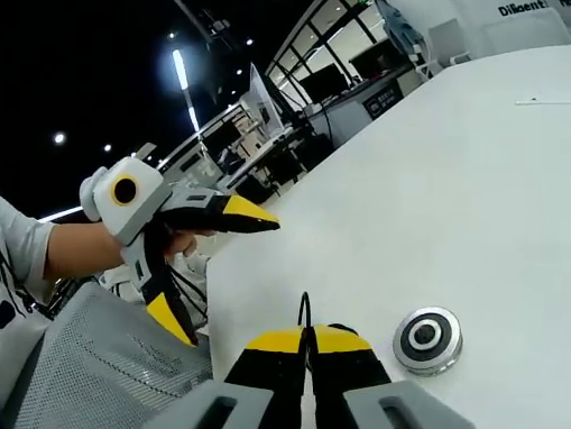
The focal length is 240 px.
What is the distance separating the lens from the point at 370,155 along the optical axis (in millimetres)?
434

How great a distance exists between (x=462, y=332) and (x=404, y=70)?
242.3 cm

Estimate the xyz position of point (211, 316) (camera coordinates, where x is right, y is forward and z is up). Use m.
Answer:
(-0.114, 0.325, -0.153)

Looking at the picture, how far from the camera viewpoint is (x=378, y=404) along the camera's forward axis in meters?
0.044

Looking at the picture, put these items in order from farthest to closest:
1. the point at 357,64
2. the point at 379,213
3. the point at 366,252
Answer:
the point at 357,64
the point at 379,213
the point at 366,252

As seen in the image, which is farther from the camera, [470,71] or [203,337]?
[470,71]

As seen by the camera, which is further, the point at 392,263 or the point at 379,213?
the point at 379,213

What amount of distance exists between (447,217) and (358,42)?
4.062m

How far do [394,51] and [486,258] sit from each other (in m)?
2.727

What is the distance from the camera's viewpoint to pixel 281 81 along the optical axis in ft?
15.882

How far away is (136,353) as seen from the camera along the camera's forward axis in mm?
203

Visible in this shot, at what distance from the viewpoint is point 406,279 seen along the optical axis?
16.7 centimetres

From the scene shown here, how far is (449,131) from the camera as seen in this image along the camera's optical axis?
29.9cm

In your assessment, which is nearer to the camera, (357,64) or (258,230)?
(258,230)

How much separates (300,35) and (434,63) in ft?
10.574

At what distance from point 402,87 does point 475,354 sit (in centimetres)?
238.1

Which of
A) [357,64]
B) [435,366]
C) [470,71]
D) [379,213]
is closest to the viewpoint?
[435,366]

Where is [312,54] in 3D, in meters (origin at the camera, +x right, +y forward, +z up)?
(0.484, 3.937, 3.188)

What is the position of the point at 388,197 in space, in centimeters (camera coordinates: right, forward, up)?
(13.1, 28.1, 2.2)

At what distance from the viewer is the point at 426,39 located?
1476mm

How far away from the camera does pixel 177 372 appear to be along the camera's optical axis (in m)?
0.217

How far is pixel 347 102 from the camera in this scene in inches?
76.39

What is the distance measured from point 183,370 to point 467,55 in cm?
241.0
